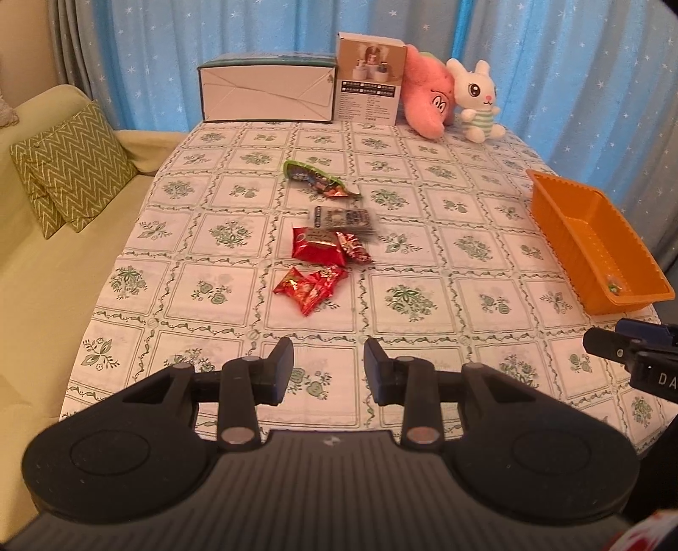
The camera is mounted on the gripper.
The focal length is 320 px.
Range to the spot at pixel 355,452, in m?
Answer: ~0.056 metres
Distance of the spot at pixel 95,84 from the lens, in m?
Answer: ~0.872 metres
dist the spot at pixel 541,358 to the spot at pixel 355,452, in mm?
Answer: ~310 millimetres
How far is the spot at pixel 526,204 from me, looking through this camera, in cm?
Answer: ~46.4 centimetres
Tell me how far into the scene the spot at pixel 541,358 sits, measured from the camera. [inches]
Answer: ~10.6 inches
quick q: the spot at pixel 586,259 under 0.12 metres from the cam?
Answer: no
